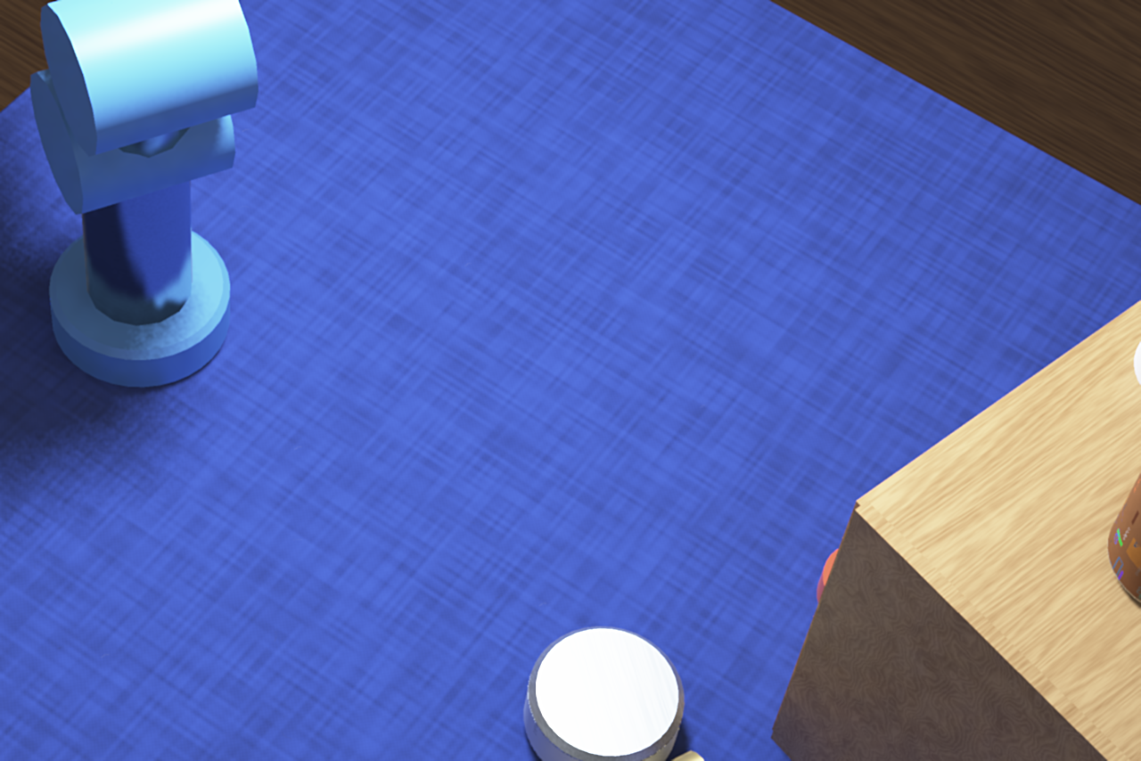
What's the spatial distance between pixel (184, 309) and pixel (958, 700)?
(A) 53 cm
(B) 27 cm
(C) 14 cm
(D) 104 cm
(A)
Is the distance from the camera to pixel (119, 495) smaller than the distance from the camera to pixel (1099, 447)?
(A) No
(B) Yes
(A)
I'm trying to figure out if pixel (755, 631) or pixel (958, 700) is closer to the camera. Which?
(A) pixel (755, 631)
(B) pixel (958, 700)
(B)
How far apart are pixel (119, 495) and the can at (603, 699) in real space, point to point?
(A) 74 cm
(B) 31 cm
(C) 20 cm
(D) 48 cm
(B)
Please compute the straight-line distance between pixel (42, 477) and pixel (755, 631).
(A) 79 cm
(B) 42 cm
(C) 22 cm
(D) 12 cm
(B)
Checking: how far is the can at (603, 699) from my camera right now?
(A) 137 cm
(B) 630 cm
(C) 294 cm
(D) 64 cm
(A)
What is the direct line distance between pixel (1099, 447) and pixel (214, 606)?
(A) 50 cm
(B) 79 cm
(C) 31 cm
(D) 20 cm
(A)
